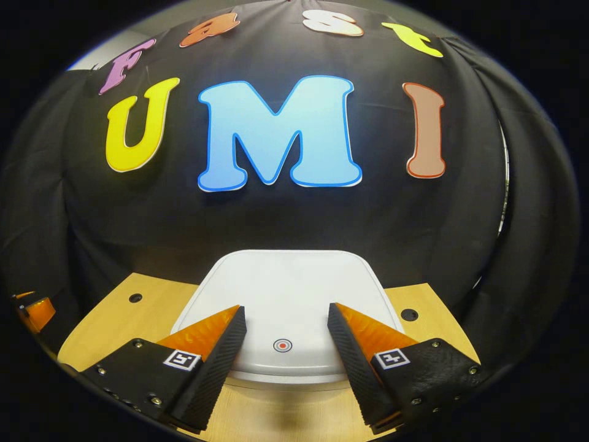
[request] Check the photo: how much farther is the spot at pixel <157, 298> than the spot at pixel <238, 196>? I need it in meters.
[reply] 0.067 meters.
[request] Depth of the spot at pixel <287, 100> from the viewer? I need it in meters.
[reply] 0.332 meters.
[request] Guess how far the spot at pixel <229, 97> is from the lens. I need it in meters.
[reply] 0.328 meters.
